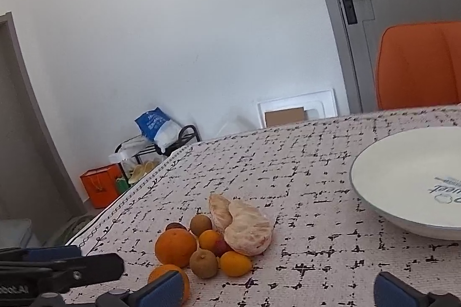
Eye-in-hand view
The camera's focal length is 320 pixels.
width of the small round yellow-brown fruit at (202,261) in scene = 2.6 cm
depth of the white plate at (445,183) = 30.0 cm
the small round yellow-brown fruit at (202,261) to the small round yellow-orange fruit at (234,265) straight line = 3.1 cm
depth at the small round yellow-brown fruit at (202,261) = 27.1 cm
